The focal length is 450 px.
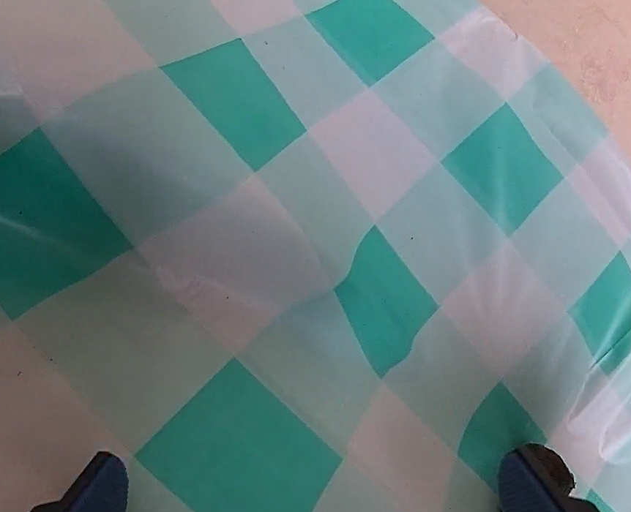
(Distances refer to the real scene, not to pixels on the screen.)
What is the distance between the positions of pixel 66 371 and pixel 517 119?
25.5cm

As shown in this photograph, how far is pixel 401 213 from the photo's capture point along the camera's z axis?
9.25 inches

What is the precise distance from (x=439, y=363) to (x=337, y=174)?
0.11 metres

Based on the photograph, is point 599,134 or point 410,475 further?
point 599,134

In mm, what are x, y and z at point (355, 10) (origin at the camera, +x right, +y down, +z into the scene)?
(23, -150, 243)

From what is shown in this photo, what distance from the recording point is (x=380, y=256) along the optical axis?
0.731 feet

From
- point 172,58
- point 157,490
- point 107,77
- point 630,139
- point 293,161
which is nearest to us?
point 157,490

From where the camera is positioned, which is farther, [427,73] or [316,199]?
[427,73]

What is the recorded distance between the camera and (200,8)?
0.18 metres

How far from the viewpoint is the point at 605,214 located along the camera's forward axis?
0.24 meters

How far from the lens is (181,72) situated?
0.536ft

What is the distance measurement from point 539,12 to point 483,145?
0.46 m

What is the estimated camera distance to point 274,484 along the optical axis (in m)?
0.14

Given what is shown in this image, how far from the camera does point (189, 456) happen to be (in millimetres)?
125

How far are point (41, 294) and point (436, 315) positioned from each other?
0.617 feet

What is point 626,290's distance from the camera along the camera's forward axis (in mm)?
233

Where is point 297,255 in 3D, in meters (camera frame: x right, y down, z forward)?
(-0.007, 0.000, 0.178)

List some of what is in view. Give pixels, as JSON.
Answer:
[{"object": "dark fruit", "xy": [551, 459]}]
